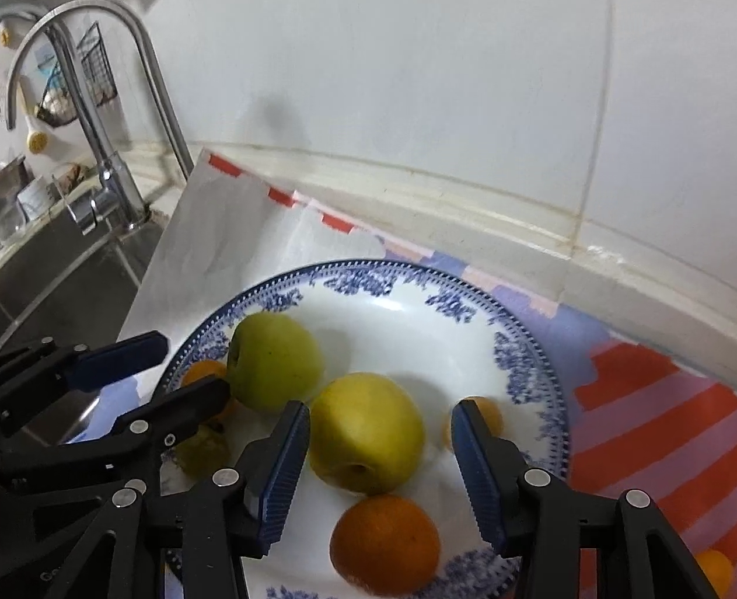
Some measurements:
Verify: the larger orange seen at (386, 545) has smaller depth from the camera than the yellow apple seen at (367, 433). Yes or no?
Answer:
yes
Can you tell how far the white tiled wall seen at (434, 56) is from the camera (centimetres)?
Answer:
about 16 centimetres
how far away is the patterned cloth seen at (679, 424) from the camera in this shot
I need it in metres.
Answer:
about 0.13 metres
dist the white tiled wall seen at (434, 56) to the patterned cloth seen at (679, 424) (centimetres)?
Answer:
about 24 centimetres
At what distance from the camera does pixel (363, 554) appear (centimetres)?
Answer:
about 10 centimetres
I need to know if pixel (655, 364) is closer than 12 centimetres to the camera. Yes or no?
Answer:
no
